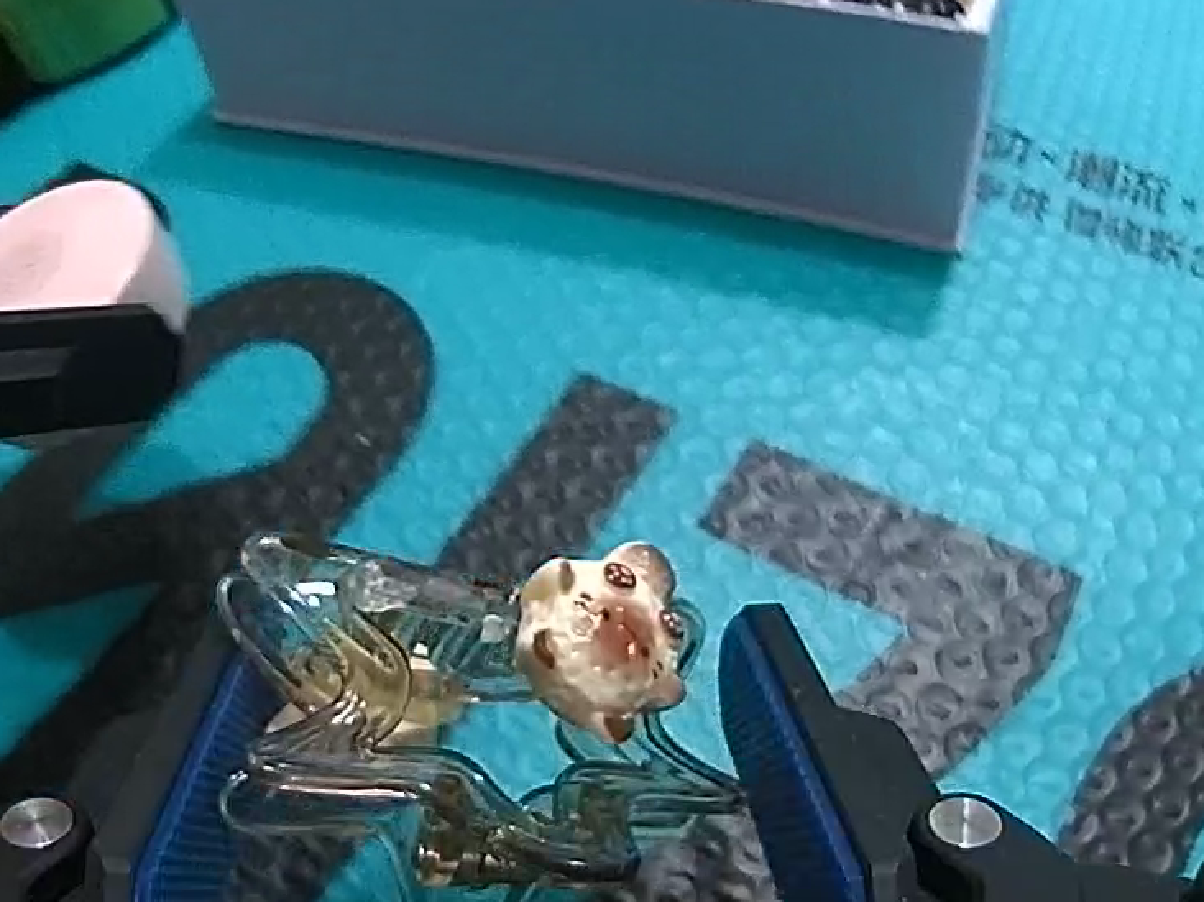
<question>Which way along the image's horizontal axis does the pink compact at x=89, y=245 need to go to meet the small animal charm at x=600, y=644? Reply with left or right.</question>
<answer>Right</answer>
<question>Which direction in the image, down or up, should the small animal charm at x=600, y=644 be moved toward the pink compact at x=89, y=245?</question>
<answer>Up</answer>
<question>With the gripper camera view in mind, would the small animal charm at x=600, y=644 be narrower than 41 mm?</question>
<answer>Yes</answer>
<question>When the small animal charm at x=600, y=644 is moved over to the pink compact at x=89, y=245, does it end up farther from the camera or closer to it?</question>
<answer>Farther</answer>
